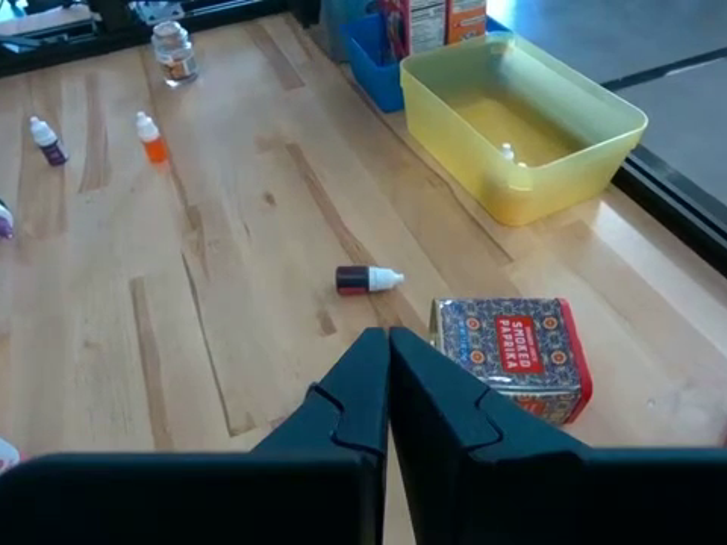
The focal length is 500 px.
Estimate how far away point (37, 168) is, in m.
0.484
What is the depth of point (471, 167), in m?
0.403
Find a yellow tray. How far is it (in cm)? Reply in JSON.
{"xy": [494, 96], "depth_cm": 50.4}
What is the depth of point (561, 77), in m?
0.439
